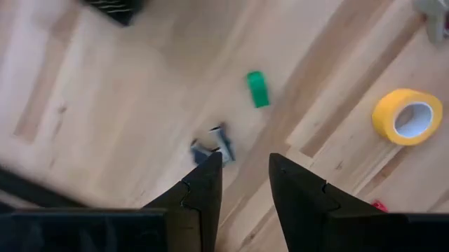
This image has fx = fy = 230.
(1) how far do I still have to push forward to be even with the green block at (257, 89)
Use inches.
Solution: Estimated 5.8 inches.
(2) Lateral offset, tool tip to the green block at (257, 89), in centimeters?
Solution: 2.3 centimeters to the right to line up with the green block at (257, 89).
